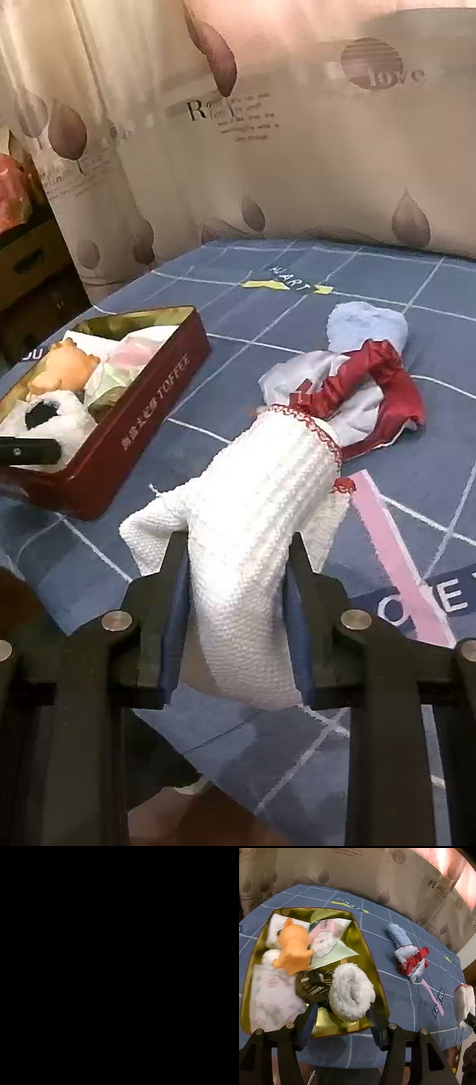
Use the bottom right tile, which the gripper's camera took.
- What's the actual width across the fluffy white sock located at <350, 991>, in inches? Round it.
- around 2 in
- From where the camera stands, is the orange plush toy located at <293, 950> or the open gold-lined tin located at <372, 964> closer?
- the orange plush toy
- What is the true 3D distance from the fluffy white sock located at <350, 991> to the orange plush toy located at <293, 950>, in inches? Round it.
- around 3 in
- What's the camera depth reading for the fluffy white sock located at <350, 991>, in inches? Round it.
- around 4 in
